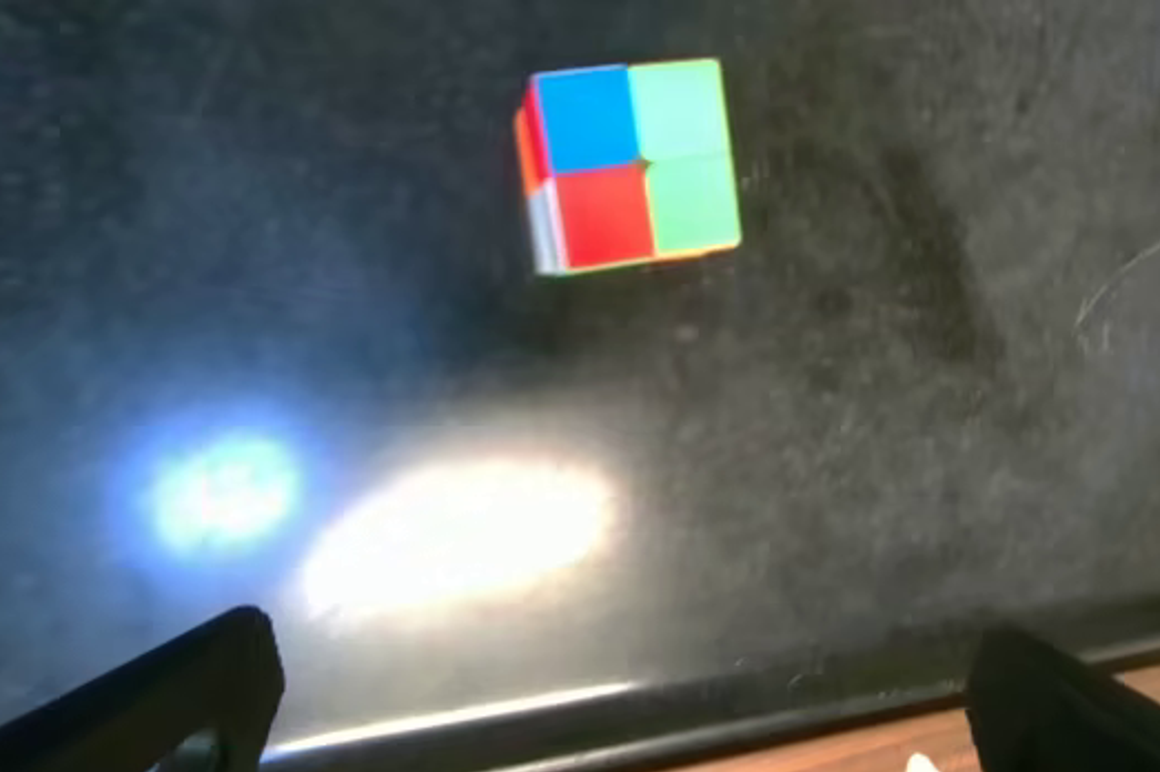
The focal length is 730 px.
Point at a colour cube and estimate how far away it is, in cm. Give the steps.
Pixel: (619, 125)
Edges: (613, 66), (638, 262)
Size in pixels = √((638 - 613)² + (262 - 66)²) = 198 px
Actual size ≈ 4.9 cm
Depth = focal length · actual size / size in pixels = 730 · 4.9 / 198 = 18.1 cm
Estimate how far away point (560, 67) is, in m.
0.23
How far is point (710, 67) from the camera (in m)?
0.19
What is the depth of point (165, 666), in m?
0.08
